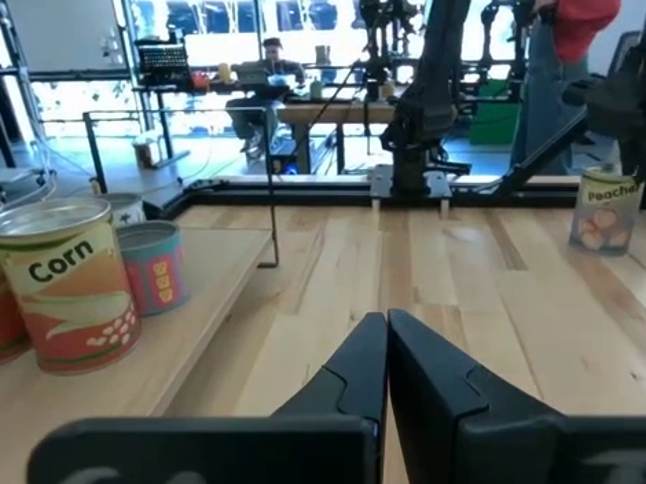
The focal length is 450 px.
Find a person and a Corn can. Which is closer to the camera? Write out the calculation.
Person: at (265, 62), depth ≈ 335.3 cm
Corn can: at (55, 281), depth ≈ 26.3 cm
Depths: 26.3 < 335.3
Closer to the camera: Corn can
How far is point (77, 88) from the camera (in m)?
3.551
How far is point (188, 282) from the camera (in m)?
0.400
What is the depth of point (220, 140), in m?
3.723
